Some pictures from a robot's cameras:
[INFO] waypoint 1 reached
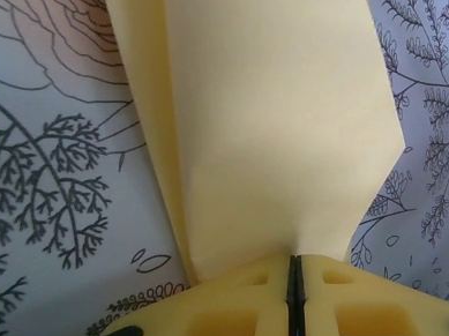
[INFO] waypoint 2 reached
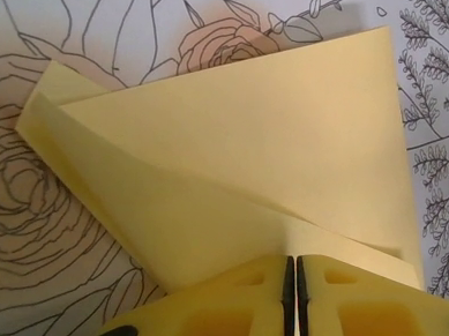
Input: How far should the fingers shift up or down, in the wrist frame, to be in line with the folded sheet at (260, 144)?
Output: up 1.0 in
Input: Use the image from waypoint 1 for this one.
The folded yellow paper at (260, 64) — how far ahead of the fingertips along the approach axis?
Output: 0.4 in
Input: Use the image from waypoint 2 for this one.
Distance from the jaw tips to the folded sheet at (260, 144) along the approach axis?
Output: 0.4 in
